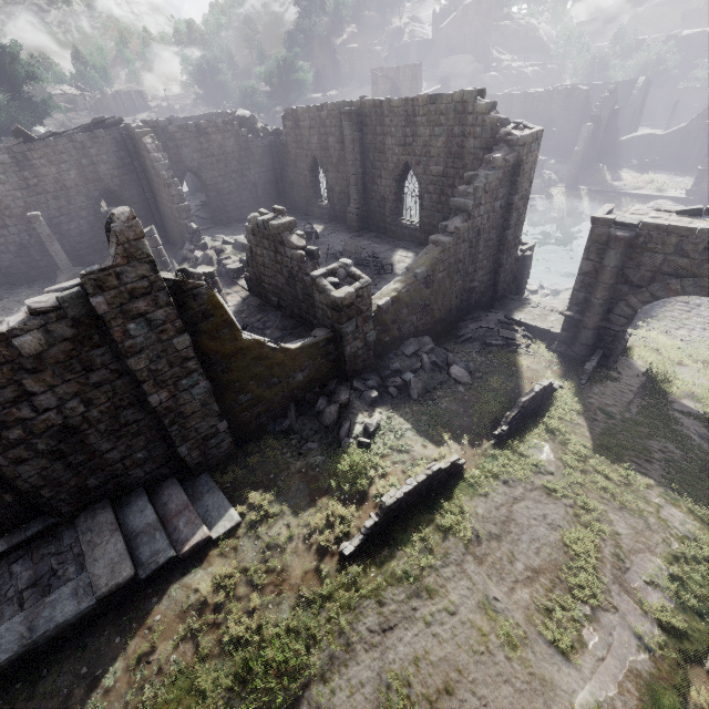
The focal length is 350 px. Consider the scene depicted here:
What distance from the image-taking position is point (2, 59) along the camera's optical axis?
3253cm

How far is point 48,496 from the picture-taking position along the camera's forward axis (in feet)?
26.0

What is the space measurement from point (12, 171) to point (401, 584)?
26696mm

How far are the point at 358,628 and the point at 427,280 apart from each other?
36.6ft

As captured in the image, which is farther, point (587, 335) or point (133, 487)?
point (587, 335)

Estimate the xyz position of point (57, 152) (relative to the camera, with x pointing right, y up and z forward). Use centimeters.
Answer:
(-1653, 1124, 1970)

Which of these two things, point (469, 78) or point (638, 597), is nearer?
point (638, 597)

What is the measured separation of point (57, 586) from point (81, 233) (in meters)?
21.7

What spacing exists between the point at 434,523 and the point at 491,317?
10.7 m

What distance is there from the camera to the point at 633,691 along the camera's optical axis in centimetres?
597

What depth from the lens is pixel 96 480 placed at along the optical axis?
8.48m

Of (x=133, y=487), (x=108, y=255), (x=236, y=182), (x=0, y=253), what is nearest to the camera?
(x=133, y=487)

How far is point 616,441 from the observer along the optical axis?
1053cm

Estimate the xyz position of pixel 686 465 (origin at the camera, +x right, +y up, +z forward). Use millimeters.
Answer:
(9125, -3062, 9750)

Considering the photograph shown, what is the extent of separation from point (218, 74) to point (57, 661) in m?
96.1

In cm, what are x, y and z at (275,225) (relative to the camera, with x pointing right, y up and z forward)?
(-269, 438, 1202)

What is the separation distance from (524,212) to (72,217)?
990 inches

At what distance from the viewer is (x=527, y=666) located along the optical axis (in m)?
6.24

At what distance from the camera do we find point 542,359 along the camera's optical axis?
14.5m

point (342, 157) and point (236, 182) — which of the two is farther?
point (236, 182)

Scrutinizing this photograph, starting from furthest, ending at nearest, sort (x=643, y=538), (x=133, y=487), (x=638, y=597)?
(x=133, y=487) → (x=643, y=538) → (x=638, y=597)

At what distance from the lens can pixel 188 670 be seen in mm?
6578

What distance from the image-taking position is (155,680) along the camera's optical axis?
6.43 metres
